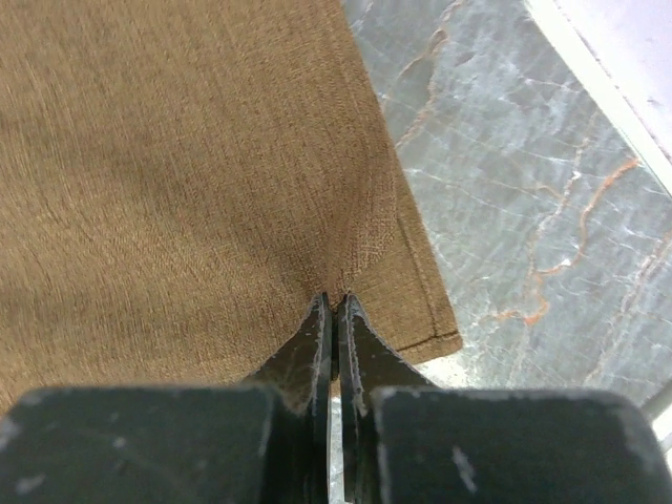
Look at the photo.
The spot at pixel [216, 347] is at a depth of six inches.
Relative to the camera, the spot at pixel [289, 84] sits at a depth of seven inches.
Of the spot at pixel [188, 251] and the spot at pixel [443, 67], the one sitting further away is the spot at pixel [443, 67].
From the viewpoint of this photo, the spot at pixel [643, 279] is eight inches away.
